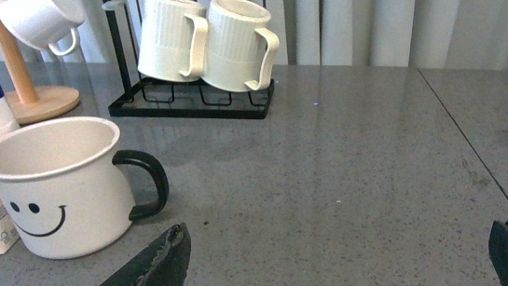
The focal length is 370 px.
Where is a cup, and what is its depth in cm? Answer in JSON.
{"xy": [61, 184], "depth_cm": 26.2}
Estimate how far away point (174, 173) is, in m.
0.408
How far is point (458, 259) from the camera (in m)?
0.301
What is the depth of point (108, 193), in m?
0.294
